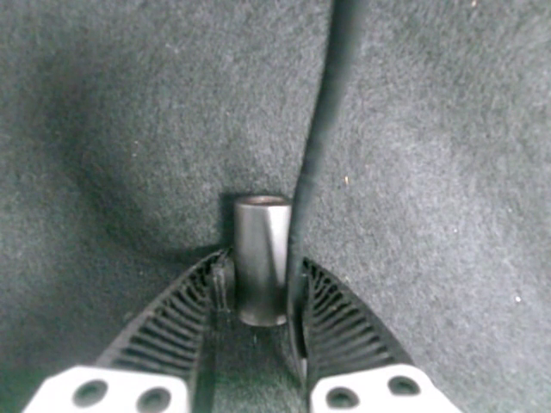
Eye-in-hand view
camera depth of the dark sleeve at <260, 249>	11 cm
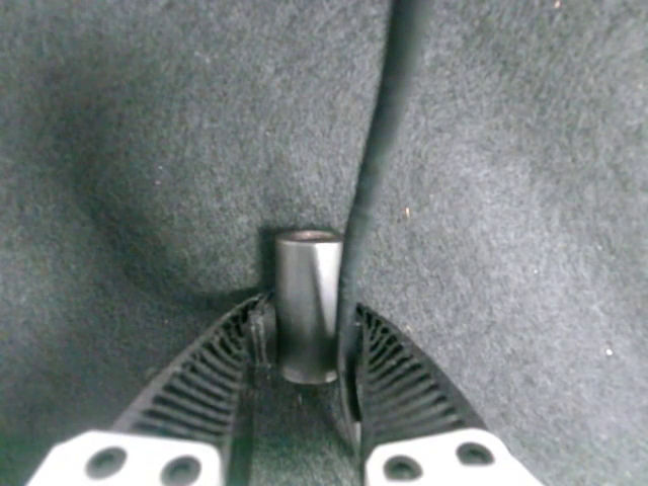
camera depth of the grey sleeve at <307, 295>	12 cm
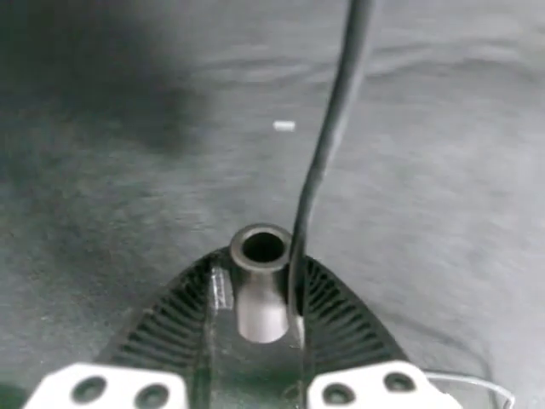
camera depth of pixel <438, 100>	16 cm
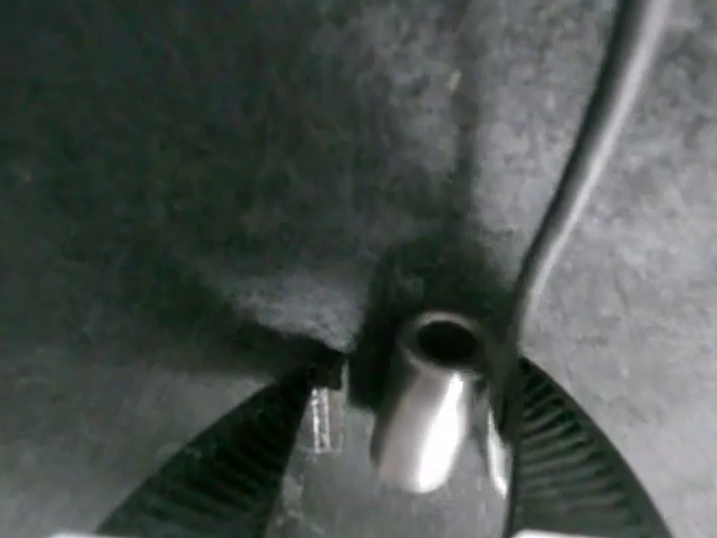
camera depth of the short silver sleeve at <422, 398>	11 cm
